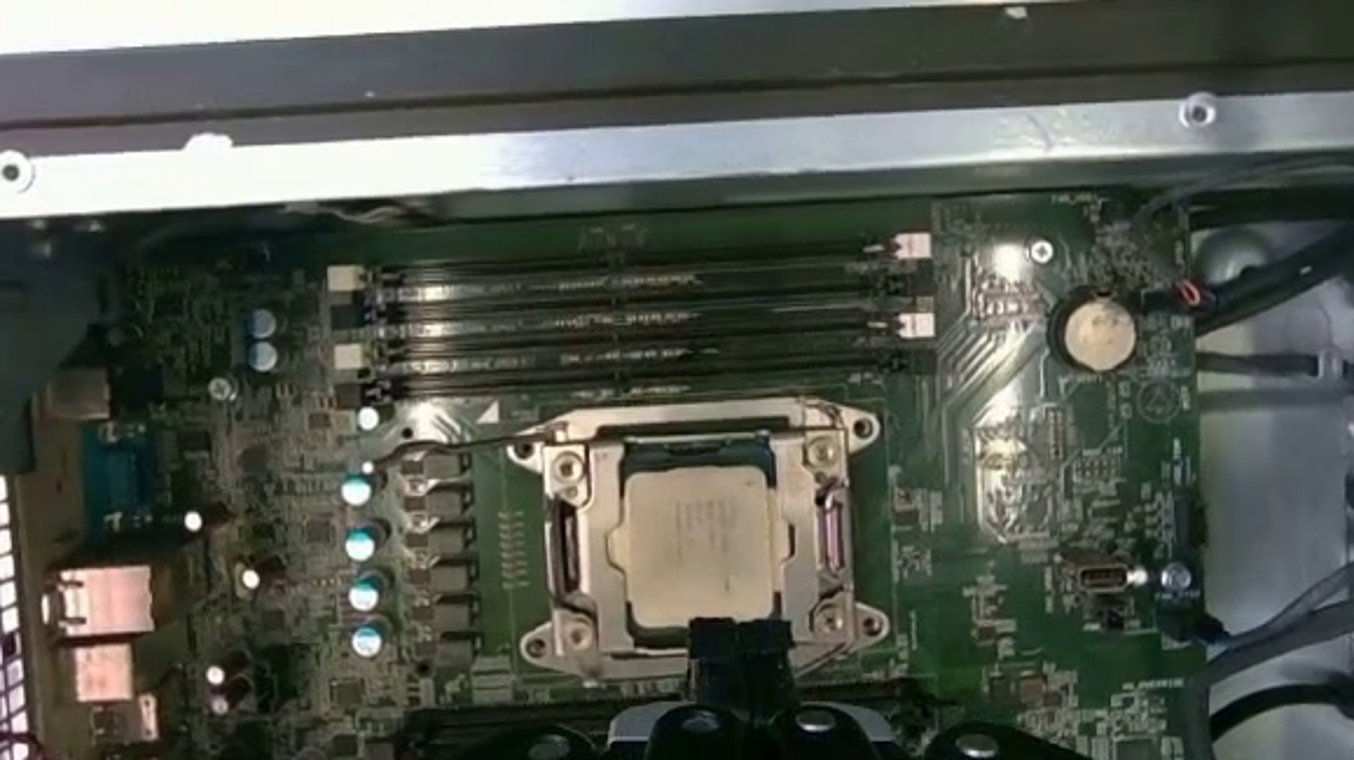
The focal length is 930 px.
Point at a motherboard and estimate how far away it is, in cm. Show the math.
Location: (422, 482)
Endpoints: (71, 553), (1196, 478)
Apparent span = sqrt((1196 - 71)^2 + (553 - 478)^2) = 1127 px
Physical span: about 30.5 cm
Depth = focal length * physical span / apparent span = 930 * 30.5 / 1127 = 25.2 cm
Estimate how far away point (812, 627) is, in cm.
25.5
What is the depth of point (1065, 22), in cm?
10.7
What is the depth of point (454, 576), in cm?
25.2
